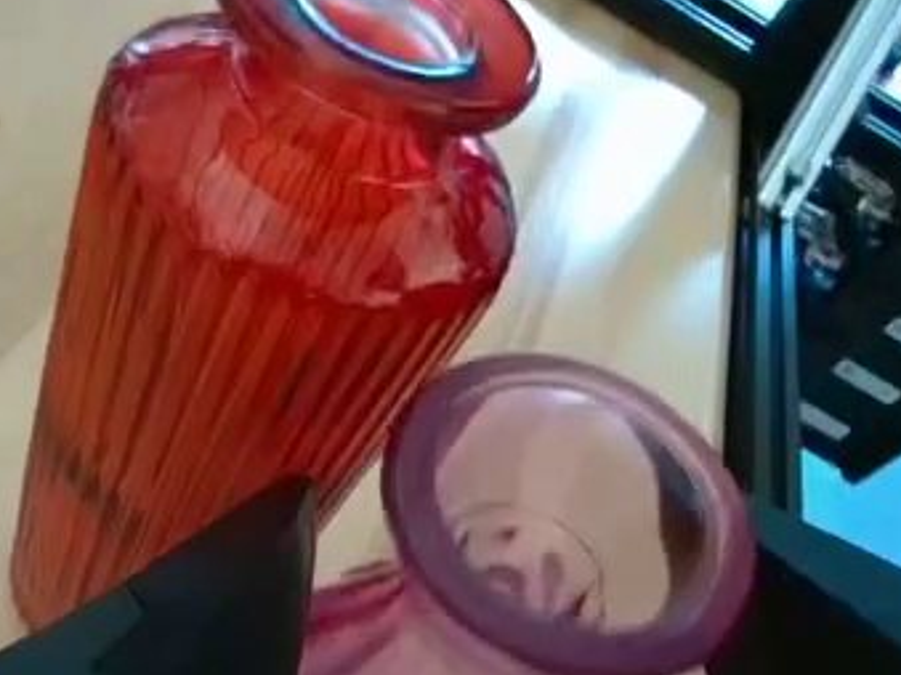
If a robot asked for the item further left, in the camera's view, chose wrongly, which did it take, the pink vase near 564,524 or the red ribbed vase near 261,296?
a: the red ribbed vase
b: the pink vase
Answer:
b: the pink vase
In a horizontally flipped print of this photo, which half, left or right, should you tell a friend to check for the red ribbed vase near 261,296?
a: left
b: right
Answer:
b: right
